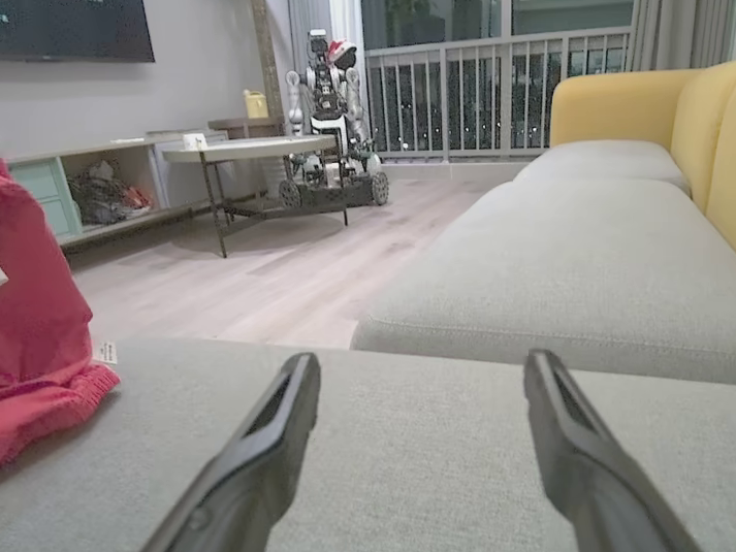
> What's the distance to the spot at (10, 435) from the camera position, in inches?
14.1 in.
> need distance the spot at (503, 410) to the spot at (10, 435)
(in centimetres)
34.7 cm.
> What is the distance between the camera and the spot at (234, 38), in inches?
142.3 in.
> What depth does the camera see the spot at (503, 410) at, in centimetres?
36.8 cm.
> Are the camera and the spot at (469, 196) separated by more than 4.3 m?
No.
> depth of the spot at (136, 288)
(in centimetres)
205.4 cm.
